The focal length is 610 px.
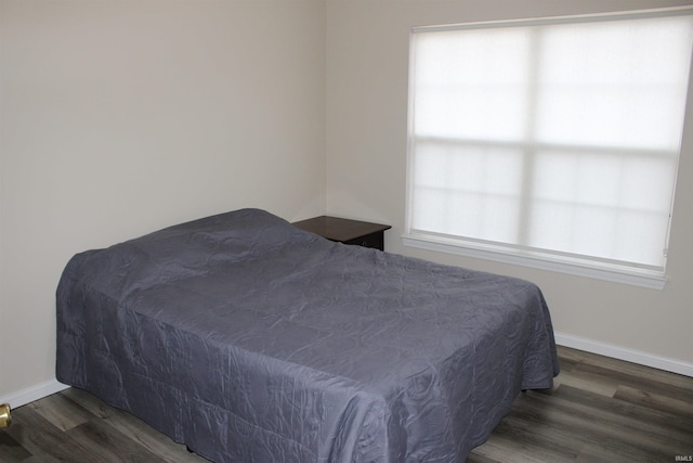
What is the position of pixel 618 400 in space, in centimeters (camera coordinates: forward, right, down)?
(306, 137, 85)

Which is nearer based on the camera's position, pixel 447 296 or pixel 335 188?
pixel 447 296

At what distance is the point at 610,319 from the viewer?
3.54 m

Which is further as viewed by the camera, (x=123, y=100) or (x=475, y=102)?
(x=475, y=102)

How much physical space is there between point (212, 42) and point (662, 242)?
9.25 feet

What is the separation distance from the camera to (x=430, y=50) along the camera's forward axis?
13.1ft

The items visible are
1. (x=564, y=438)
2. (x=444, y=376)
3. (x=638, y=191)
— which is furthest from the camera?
(x=638, y=191)

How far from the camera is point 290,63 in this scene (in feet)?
13.7

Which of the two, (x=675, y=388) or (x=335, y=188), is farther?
(x=335, y=188)

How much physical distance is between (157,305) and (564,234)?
2390 millimetres

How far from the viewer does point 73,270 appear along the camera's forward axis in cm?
298

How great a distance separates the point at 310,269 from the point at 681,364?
212 cm

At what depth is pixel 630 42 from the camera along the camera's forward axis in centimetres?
326

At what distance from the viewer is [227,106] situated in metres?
3.78

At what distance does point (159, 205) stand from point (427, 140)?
5.97ft

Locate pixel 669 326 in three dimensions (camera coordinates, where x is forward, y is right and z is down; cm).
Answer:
(337, 180, 53)

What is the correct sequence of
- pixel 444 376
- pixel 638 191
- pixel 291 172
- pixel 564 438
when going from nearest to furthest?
pixel 444 376 < pixel 564 438 < pixel 638 191 < pixel 291 172

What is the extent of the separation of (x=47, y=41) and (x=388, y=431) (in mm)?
2350

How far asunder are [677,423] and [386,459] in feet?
5.65

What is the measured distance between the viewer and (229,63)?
12.3ft

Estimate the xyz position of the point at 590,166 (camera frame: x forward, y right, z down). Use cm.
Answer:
(351, 141, -38)

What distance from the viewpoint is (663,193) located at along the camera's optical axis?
10.8 feet

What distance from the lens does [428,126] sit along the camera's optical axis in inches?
162
